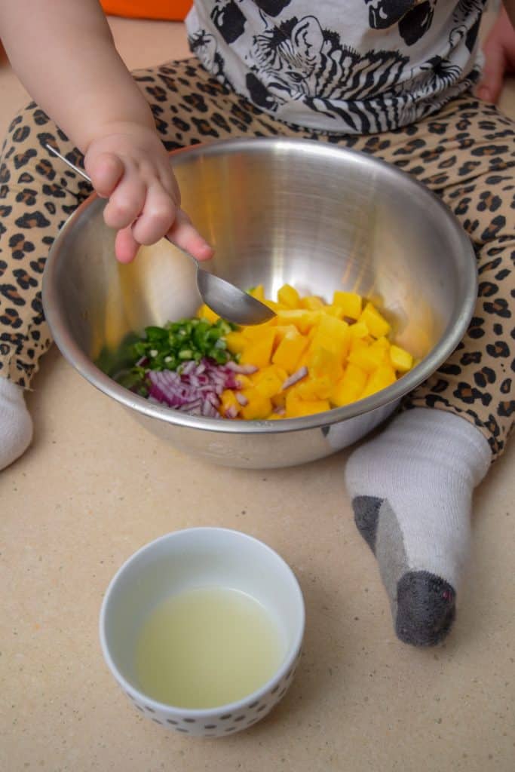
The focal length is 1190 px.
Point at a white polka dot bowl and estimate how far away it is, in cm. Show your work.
Position in the image: (188, 575)
Endpoints: (189, 734), (213, 527)
Apparent span = √((213 − 189)² + (734 − 527)²) = 208 px
Real span ≈ 10.4 cm
Distance = focal length × real span ÷ apparent span = 1190 × 10.4 ÷ 208 = 59.5 cm
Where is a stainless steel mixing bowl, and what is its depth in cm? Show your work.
Position in the image: (271, 247)
Endpoints: (46, 312), (470, 247)
Apparent span = √((470 − 46)² + (312 − 247)²) = 429 px
Real span ≈ 27.0 cm
Distance = focal length × real span ÷ apparent span = 1190 × 27.0 ÷ 429 = 74.9 cm
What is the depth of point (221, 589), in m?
0.617
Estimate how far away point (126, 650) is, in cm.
58.1
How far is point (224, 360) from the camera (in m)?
0.728
